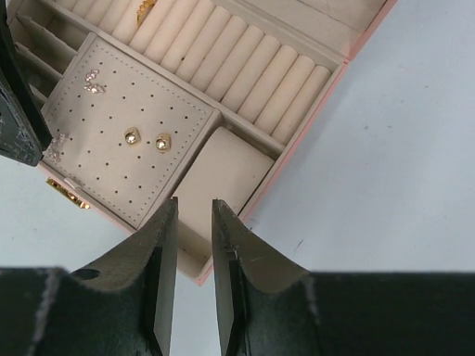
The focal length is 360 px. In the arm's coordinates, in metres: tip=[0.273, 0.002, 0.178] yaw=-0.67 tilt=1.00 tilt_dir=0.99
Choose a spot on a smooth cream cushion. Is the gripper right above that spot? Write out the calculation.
Smooth cream cushion: pixel (220, 167)
Going straight down, the gripper lands at: (223, 205)
Gap right in the picture ≈ 0.004 m
Gap up in the picture ≈ 0.025 m
Picture right, in the arm's axes = (cos(yaw), sin(yaw)) = (cos(-0.67), sin(-0.67)) = (0.784, -0.621)
Picture up, in the arm's axes = (-sin(yaw), cos(yaw)) = (0.621, 0.784)
Move = gap right · picture right + gap up · picture up = 0.004 · (0.784, -0.621) + 0.025 · (0.621, 0.784) = (0.019, 0.017) m
Goal = tip + move = (0.273, 0.002) + (0.019, 0.017) = (0.292, 0.019) m
Distance to move = √(0.019² + 0.017²) = 0.025 m
Lined up (within 0.02 m)? 0.025 ≥ 0.02, so no
